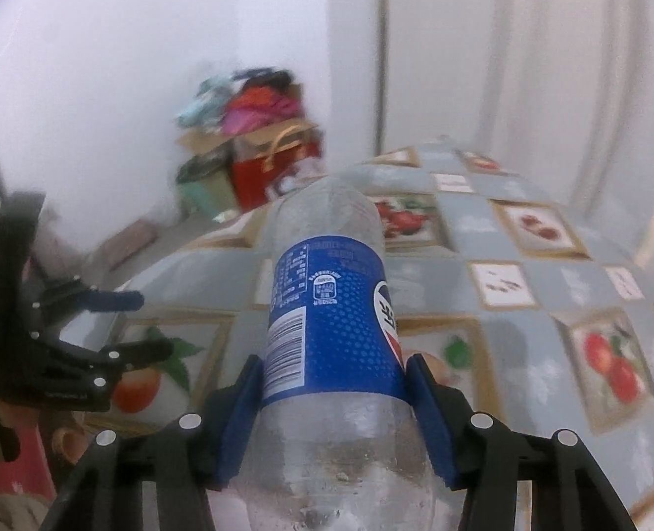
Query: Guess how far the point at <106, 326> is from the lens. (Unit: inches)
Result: 9.0 in.
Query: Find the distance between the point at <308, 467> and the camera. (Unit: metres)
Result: 0.070 m.
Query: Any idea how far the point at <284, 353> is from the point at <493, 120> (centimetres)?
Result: 111.0 cm.
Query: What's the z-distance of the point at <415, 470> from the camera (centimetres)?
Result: 7.3 cm.
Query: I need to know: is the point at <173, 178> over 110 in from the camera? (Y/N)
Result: N.
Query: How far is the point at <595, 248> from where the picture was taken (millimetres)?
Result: 292 mm.
